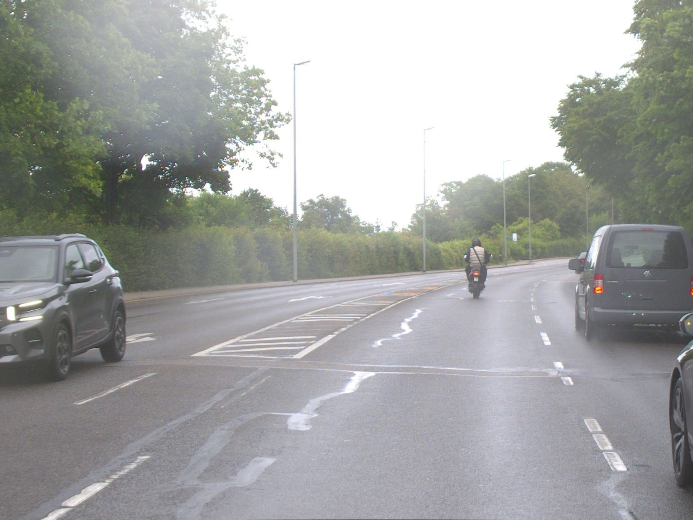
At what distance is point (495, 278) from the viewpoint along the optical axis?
41.0 metres

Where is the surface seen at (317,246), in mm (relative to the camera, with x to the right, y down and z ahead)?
(-1493, -695, 76638)

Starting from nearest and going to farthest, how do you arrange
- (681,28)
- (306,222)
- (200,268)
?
(681,28), (200,268), (306,222)

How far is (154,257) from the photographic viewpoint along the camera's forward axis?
49.6m

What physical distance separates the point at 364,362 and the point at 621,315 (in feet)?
17.3

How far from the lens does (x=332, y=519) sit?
833cm

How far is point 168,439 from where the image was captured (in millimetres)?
11324

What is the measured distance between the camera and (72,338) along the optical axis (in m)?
16.0

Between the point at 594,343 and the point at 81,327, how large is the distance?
30.4ft

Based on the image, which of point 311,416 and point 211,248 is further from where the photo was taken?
point 211,248

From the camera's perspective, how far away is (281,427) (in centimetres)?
1227

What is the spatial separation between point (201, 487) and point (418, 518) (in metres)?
1.63

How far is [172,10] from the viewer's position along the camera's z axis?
50.6 meters

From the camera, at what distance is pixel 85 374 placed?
16.2 metres

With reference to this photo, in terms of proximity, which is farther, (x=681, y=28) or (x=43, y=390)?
(x=681, y=28)

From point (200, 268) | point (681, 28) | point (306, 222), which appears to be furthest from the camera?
point (306, 222)

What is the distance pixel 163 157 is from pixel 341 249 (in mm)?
27003

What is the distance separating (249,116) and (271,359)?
35414 millimetres

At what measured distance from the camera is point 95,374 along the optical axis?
658 inches

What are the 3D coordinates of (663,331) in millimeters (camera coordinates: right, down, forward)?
(4756, 1064, 22204)

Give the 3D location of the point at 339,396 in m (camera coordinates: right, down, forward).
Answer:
(-0.07, 1.34, 14.63)

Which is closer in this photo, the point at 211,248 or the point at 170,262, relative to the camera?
the point at 170,262

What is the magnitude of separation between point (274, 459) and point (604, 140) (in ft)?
193
